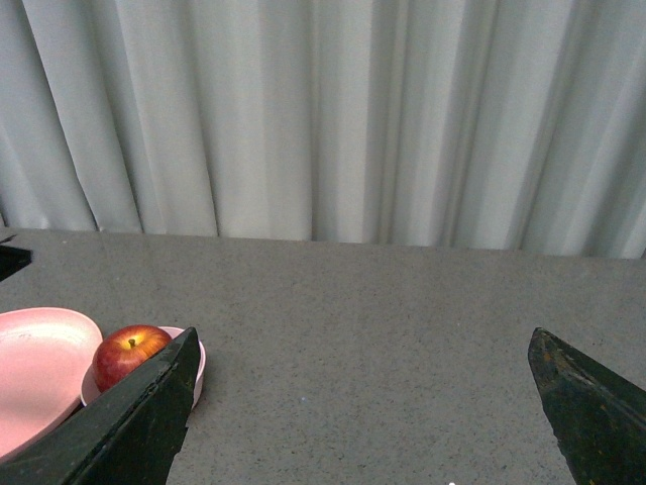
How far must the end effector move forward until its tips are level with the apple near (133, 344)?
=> 202 millimetres
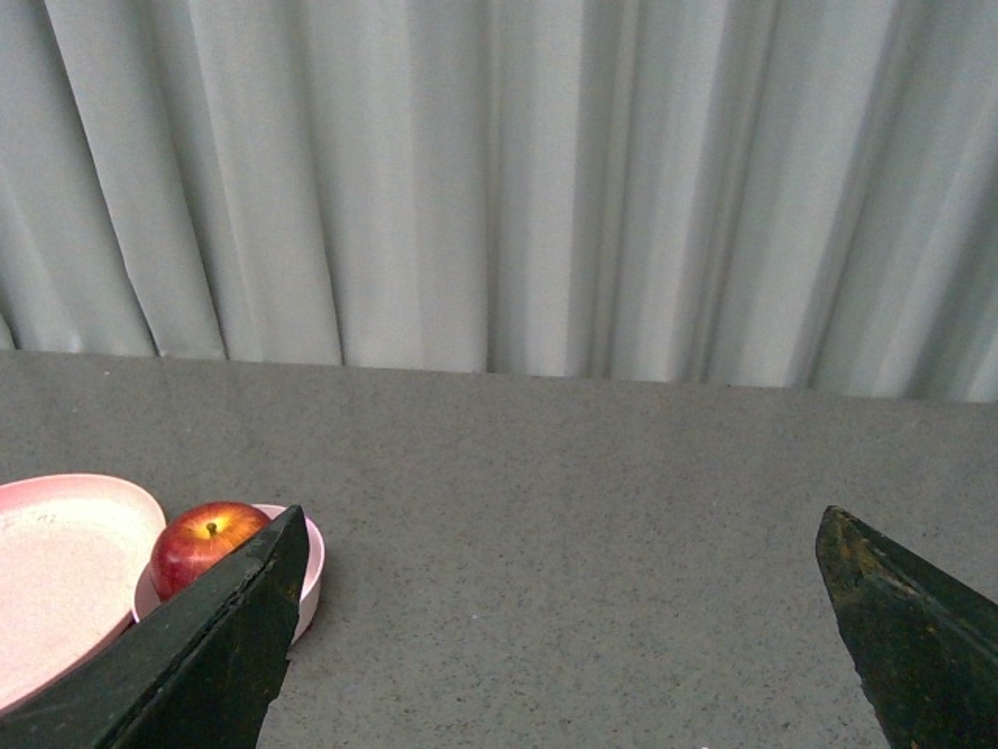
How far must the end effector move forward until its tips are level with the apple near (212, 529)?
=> 204 millimetres
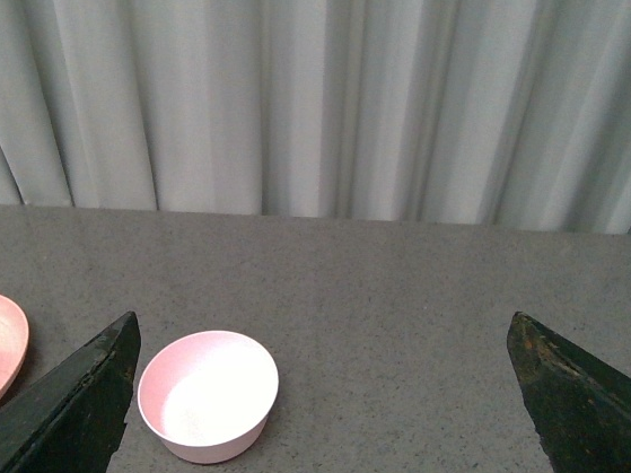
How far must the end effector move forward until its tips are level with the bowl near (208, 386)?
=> 222 millimetres
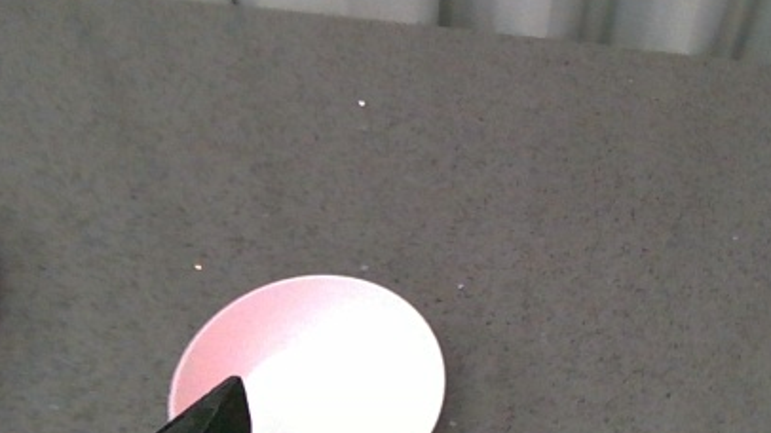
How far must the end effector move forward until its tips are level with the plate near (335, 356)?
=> 228 millimetres
